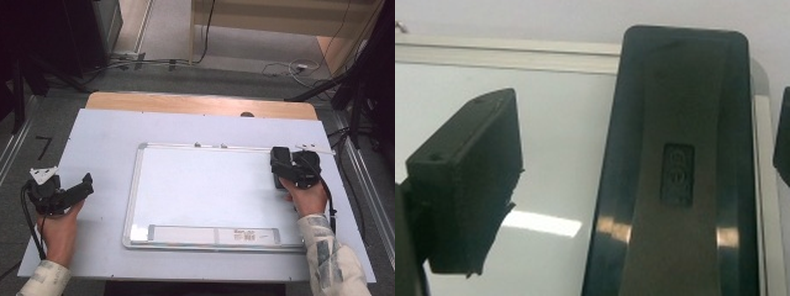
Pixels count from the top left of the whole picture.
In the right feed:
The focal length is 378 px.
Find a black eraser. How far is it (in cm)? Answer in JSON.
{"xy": [679, 168], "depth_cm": 12.3}
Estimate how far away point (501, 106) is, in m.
0.090
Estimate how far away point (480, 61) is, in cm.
18.7
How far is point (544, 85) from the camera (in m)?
0.180
